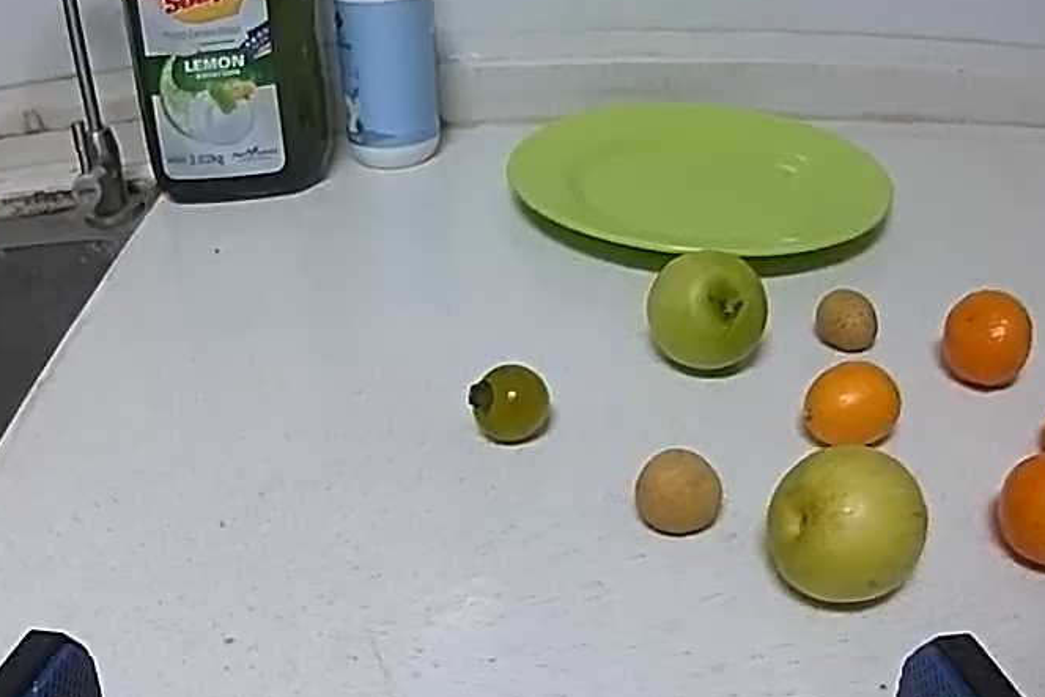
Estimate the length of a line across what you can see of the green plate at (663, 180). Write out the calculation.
True size ≈ 22.1 cm
Edge pixels: (508, 168), (891, 191)
Apparent size = √((891 − 508)² + (191 − 168)²) = 384 px
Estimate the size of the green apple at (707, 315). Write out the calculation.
True size ≈ 4.9 cm
Edge pixels: (707, 250), (707, 372)
Apparent size = 372 − 250 = 122 px
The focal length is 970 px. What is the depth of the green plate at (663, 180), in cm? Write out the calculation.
Distance from the camera = focal length × true size / apparent size = 970 × 22.1 / 384 = 55.8 cm
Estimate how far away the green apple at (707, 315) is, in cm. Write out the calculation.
Distance from the camera = focal length × true size / apparent size = 970 × 4.9 / 122 = 39.0 cm
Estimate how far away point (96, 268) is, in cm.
60.0
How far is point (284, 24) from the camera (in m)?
0.527
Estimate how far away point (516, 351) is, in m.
0.424
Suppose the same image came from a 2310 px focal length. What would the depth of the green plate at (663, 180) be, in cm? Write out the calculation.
Distance from the camera = focal length × true size / apparent size = 2310 × 22.1 / 384 = 132.9 cm
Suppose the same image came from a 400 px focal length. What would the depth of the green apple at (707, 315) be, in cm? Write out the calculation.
Distance from the camera = focal length × true size / apparent size = 400 × 4.9 / 122 = 16.1 cm
